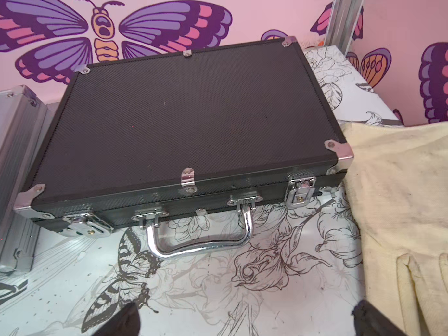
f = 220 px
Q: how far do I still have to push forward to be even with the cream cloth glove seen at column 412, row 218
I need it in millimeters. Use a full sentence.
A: The axial distance from the jaws to the cream cloth glove seen at column 412, row 218 is 110 mm.
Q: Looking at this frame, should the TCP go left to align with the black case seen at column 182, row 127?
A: yep
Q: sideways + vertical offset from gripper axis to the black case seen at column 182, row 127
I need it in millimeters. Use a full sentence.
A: The alignment correction needed for the black case seen at column 182, row 127 in gripper coordinates is 66 mm left and 42 mm up.
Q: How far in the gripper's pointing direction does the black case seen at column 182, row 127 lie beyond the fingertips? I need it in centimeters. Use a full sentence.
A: In the gripper's forward direction, the gap from the tips to the black case seen at column 182, row 127 measures 16.2 cm.
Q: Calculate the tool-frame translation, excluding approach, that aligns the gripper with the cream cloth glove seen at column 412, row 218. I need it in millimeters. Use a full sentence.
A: To line the gripper up with the cream cloth glove seen at column 412, row 218 in its own frame, it should move 154 mm right and 25 mm down.
